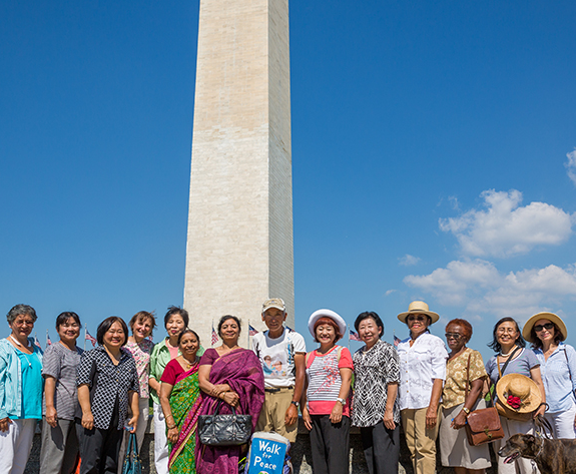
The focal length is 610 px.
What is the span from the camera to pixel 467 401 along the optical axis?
4.35 metres

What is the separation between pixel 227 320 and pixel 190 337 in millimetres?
348

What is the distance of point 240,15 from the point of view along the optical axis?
1448 centimetres

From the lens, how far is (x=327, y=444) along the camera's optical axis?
453 centimetres

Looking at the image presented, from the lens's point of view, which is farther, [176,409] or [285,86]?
[285,86]

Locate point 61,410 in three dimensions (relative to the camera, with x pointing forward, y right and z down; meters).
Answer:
(4.54, -1.64, 1.26)

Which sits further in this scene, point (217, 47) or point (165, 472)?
point (217, 47)

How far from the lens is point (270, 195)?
46.5 ft

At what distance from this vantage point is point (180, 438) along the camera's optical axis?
458 cm

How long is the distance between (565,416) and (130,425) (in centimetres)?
324

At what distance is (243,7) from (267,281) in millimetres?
6479

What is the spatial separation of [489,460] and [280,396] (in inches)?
62.6

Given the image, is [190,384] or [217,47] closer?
[190,384]

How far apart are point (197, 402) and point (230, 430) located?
39cm

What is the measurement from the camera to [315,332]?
4779 mm

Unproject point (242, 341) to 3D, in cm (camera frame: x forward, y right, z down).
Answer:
(1369, -99, 232)

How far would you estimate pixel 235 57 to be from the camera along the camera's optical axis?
47.2 ft

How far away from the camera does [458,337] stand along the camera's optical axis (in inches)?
182

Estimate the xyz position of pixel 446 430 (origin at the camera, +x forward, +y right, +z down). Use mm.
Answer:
(4472, 1173, 1433)

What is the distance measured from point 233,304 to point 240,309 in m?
0.21

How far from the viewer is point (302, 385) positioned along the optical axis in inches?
179
